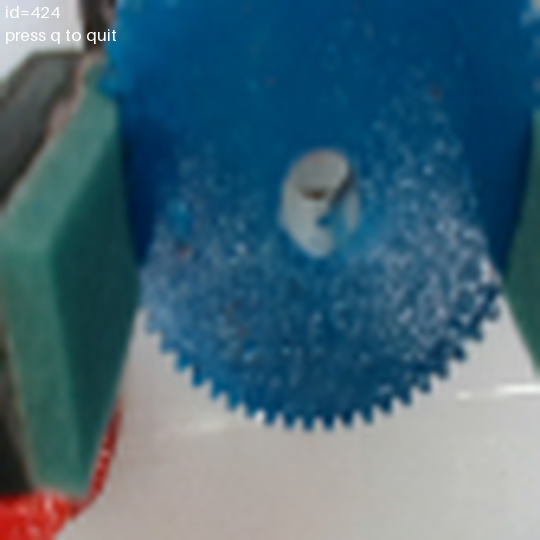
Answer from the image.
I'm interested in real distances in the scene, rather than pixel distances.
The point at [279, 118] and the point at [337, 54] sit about two centimetres from each other.
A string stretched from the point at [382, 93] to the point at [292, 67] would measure two centimetres.
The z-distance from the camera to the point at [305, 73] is ten centimetres.
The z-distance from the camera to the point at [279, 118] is ten centimetres.
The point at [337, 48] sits nine centimetres from the camera.
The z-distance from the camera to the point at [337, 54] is nine centimetres.
